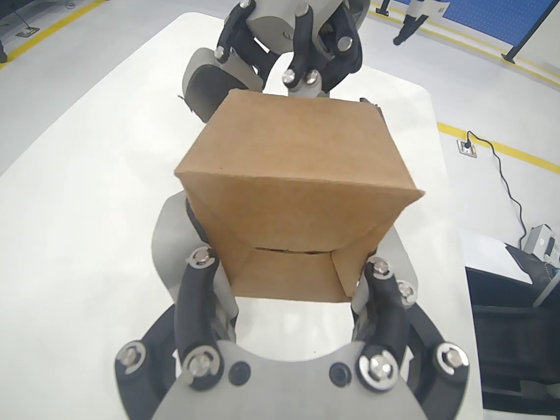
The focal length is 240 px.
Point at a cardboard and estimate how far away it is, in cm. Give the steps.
Pixel: (294, 188)
Edges: (184, 187), (404, 208)
Size in pixels = √((404 - 184)² + (208 - 187)²) = 221 px
Actual size ≈ 7.6 cm
Distance from the camera = focal length · actual size / size in pixels = 240 · 7.6 / 221 = 8.3 cm
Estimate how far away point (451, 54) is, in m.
2.153
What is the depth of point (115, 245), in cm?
23.9
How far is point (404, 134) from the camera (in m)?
0.438
